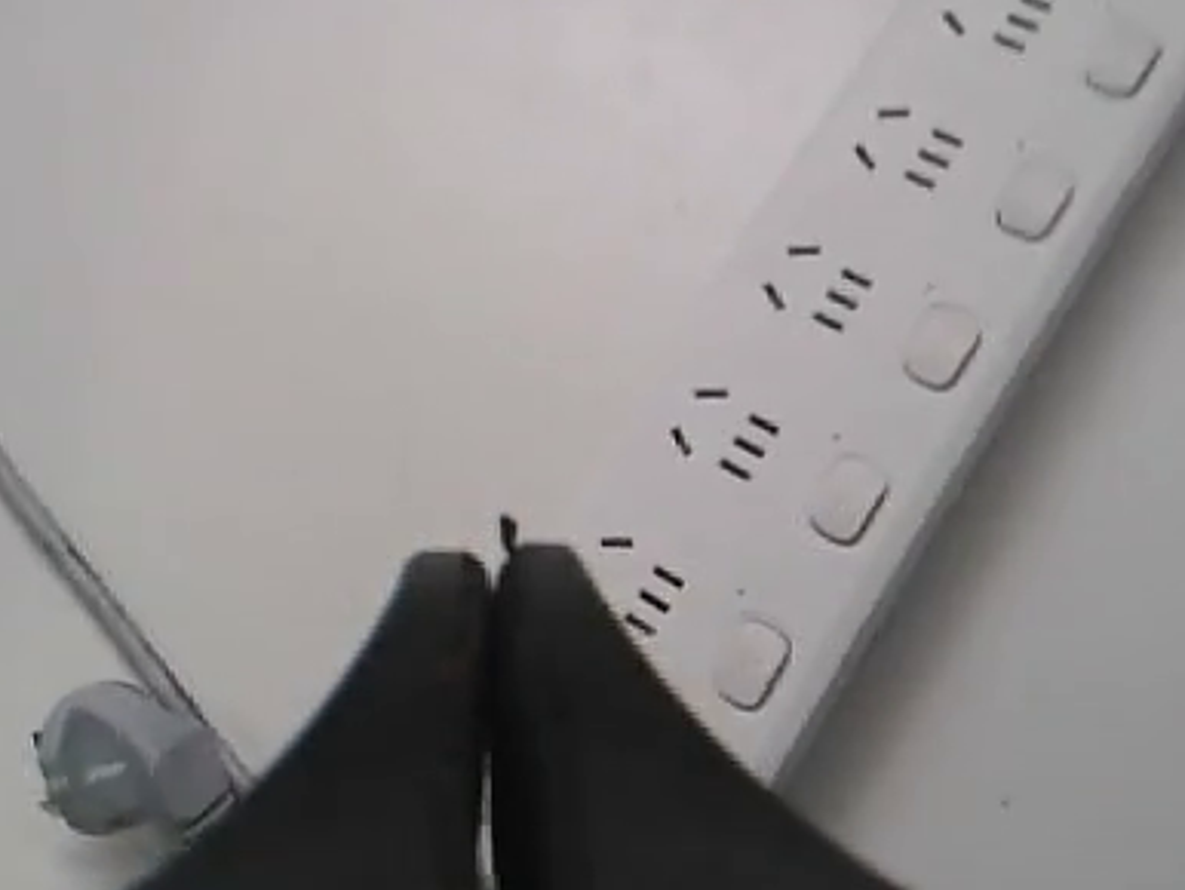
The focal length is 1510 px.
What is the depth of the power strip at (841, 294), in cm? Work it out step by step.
Real size ≈ 6.8 cm
Opposite edges: (747, 237), (1007, 395)
Size in pixels = sqrt((1007 - 747)^2 + (395 - 237)^2) = 304 px
Depth = focal length * real size / size in pixels = 1510 * 6.8 / 304 = 33.8 cm
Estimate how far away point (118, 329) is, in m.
0.440
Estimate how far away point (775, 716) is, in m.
0.321
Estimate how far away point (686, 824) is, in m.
0.077
